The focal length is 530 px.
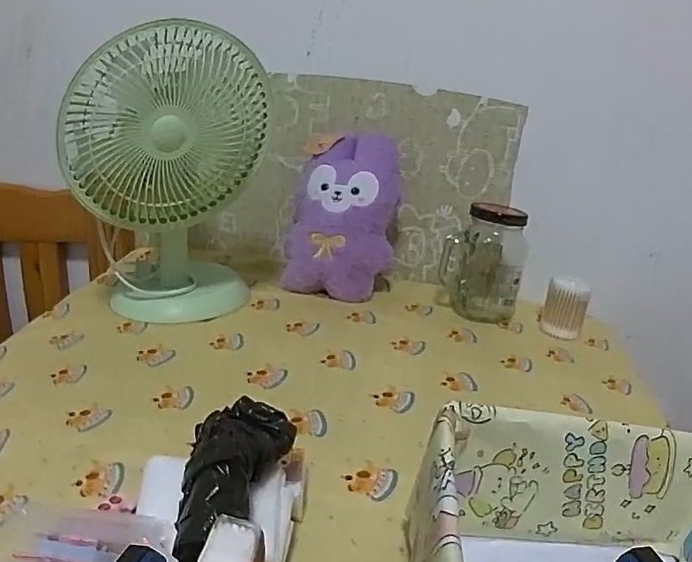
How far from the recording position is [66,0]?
700 mm

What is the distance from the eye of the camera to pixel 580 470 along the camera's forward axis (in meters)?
0.258

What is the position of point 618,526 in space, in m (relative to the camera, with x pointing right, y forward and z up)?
(0.165, 0.264, -0.142)

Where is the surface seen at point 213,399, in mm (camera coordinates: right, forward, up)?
(-112, 431, -96)

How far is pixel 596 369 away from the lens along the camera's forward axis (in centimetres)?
55.4

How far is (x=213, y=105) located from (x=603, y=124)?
19.98 inches

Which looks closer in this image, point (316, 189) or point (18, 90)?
point (316, 189)

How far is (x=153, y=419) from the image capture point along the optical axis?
39.4cm

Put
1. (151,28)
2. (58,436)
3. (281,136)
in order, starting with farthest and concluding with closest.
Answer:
1. (281,136)
2. (151,28)
3. (58,436)

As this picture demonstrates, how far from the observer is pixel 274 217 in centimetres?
77.2

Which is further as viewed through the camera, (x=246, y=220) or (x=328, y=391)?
(x=246, y=220)

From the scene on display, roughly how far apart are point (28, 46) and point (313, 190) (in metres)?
0.584

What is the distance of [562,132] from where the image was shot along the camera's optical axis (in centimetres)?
67.5

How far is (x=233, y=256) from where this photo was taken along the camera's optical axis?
2.554 feet

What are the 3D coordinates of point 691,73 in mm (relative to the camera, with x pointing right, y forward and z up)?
(475, 611, 330)

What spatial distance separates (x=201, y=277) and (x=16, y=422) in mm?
321

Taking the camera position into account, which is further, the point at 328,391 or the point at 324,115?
the point at 324,115

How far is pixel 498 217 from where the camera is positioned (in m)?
0.612

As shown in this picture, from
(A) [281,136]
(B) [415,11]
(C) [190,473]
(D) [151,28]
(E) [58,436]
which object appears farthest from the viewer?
(A) [281,136]

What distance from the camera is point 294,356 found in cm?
51.6

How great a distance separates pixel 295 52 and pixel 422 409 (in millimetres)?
521

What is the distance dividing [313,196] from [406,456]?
0.387 m

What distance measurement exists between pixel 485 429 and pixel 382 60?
57.2 centimetres
